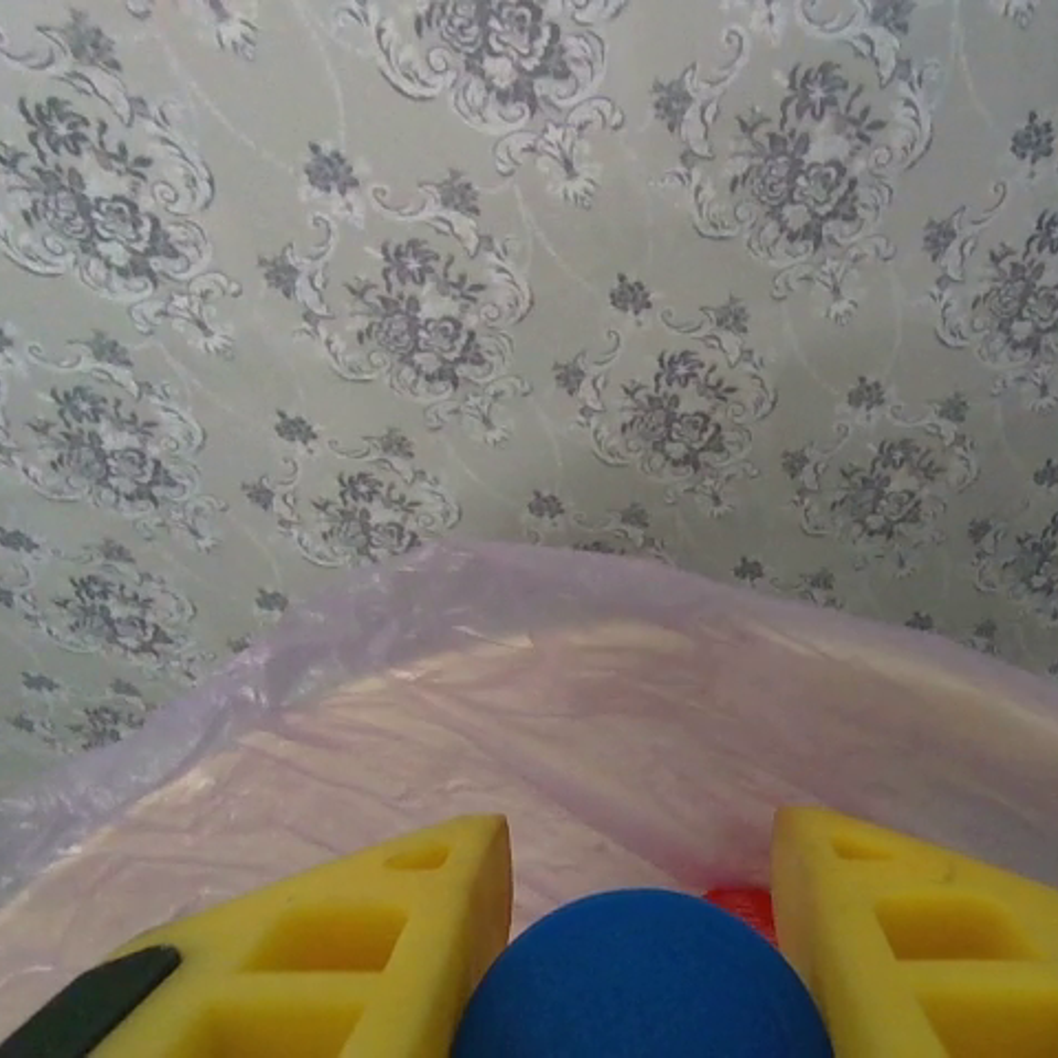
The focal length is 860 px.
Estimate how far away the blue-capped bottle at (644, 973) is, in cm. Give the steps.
Actual span ≈ 2.5 cm
Edges: (490, 973), (794, 973)
Span in the image = 794 - 490 = 304 px
Depth = focal length · actual span / span in the image = 860 · 2.5 / 304 = 7.1 cm
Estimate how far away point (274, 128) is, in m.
0.211
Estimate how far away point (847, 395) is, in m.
0.283
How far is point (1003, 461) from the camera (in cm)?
30.9
